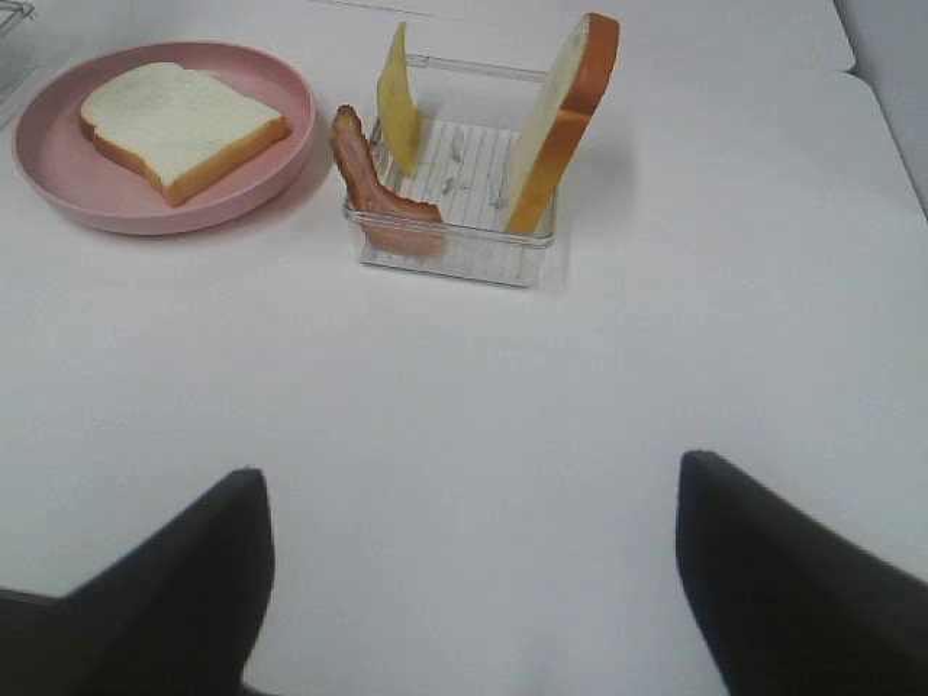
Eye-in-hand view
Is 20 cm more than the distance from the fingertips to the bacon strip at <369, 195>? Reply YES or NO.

NO.

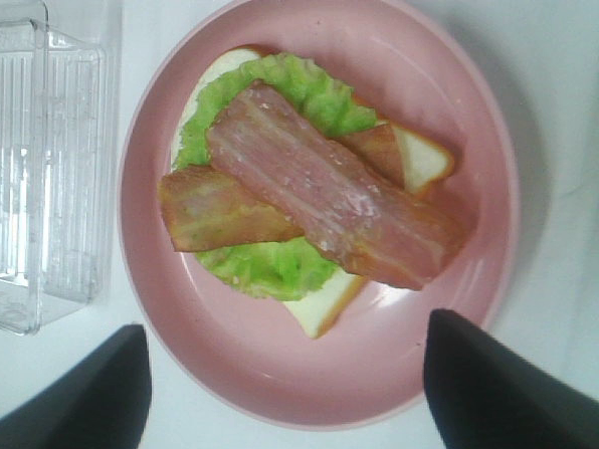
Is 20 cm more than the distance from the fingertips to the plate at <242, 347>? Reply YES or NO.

YES.

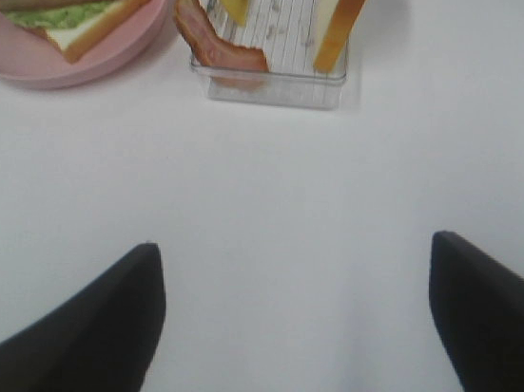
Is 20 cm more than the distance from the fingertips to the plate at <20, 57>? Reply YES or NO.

NO.

